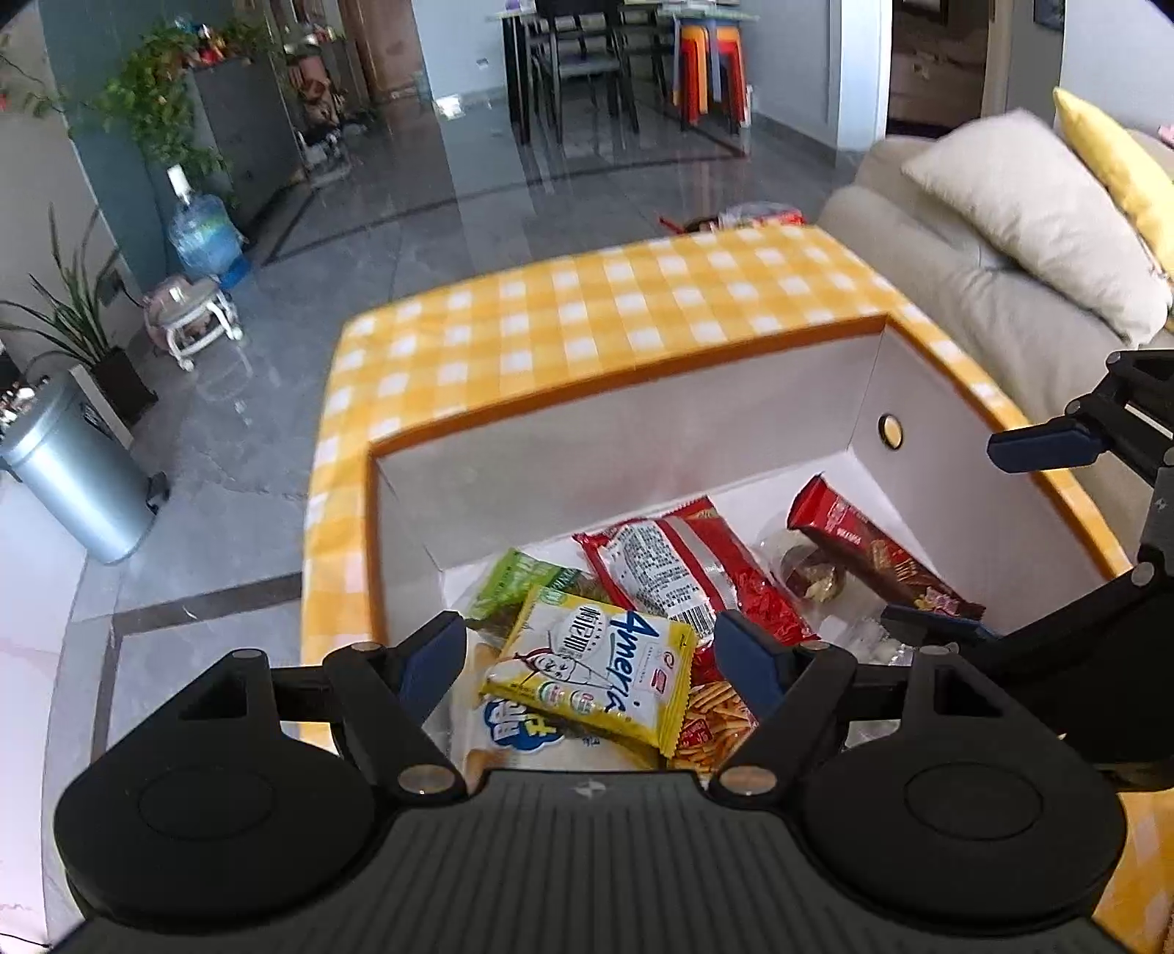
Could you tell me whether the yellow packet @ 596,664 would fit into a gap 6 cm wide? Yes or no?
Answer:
No.
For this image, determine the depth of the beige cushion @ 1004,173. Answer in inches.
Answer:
Approximately 18.1 in.
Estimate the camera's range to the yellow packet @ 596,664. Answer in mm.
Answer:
Approximately 213 mm.
